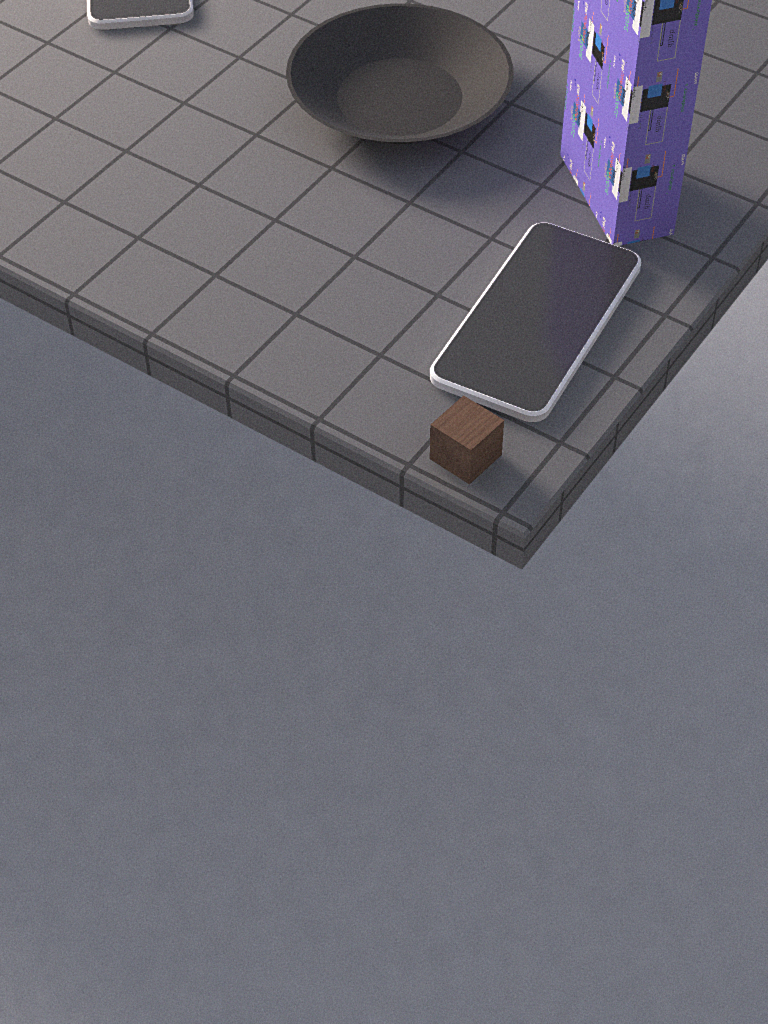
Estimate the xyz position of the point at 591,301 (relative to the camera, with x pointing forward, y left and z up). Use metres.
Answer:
(0.974, -0.119, 0.121)

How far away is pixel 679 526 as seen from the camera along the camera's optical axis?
5.674 feet

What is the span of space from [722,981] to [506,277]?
2.348ft

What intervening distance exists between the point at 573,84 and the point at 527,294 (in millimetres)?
139

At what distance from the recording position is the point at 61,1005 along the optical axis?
55.58 inches

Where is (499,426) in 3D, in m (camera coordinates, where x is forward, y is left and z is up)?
(0.889, -0.060, 0.045)

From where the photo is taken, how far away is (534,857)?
149.5 cm

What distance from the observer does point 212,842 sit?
1506mm

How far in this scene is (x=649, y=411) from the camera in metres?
1.83

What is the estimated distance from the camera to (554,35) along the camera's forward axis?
1150 millimetres

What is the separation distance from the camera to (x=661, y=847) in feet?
4.92

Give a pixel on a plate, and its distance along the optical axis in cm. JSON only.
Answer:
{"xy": [399, 72], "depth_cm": 111.8}

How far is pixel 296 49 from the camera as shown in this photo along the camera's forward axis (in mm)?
1101

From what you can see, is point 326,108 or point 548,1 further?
point 548,1

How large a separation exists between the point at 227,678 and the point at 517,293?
0.73m

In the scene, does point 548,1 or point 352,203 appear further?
point 548,1

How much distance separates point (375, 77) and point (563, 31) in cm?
13.9

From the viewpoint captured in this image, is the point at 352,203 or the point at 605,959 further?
the point at 605,959
